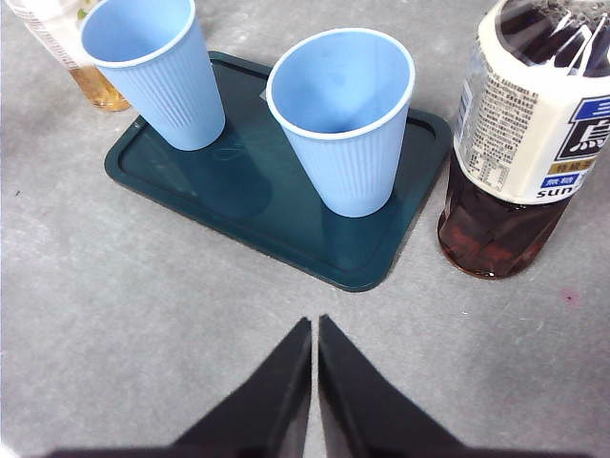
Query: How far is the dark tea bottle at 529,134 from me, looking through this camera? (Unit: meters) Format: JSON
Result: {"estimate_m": 0.162}
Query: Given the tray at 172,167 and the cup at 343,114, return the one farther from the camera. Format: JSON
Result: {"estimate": "tray"}
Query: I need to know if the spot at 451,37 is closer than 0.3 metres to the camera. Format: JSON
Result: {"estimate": false}
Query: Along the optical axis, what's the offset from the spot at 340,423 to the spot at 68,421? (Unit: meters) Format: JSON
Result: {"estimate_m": 0.201}
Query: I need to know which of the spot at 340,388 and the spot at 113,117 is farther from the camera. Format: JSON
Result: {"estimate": "spot at 113,117"}
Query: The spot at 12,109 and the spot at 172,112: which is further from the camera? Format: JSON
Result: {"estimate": "spot at 12,109"}
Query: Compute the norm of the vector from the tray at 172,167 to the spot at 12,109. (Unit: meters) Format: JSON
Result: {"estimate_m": 0.212}
